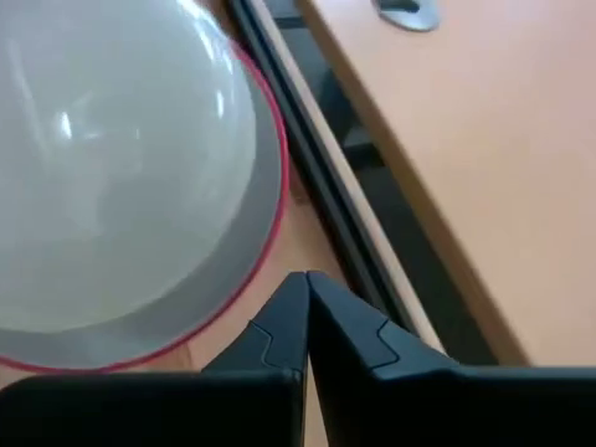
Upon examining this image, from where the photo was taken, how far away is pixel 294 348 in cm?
6.5

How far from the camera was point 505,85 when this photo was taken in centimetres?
39.6

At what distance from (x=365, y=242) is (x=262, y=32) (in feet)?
0.70

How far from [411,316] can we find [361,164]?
126mm

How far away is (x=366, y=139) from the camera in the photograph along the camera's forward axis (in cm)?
33.7

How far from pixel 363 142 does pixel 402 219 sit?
75mm

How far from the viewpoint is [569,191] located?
13.43 inches

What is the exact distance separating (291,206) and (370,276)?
0.240ft

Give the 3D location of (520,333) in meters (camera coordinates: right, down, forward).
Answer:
(0.142, 0.070, 0.264)

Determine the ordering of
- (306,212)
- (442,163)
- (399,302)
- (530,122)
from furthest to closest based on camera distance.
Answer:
1. (530,122)
2. (442,163)
3. (306,212)
4. (399,302)

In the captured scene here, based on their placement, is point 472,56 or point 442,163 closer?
point 442,163

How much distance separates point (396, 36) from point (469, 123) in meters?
0.12

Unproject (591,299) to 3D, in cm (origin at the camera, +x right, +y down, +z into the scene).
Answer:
(20.6, 5.4, 29.1)

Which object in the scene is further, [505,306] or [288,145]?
[288,145]

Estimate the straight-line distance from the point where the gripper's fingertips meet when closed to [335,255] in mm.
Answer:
165

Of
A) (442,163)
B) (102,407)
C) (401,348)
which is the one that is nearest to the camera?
(102,407)

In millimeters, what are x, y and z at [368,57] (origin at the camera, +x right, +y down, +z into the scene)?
(63, -151, 371)

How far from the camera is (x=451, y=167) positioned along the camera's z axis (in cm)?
32.4

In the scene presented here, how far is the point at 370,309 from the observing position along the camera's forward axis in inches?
3.23

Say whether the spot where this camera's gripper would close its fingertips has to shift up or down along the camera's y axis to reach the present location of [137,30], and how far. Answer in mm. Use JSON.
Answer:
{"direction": "up", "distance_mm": 73}

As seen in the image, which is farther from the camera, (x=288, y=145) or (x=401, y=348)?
(x=288, y=145)

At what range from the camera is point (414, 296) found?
0.26 metres

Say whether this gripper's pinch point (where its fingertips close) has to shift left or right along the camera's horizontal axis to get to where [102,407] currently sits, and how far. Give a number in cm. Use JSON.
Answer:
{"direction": "left", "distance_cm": 2.3}

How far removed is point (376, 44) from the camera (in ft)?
1.26

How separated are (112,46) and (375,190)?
231 mm

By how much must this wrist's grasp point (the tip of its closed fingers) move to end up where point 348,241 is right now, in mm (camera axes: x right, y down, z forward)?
(27, -7, 159)

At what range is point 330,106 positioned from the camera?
13.67 inches
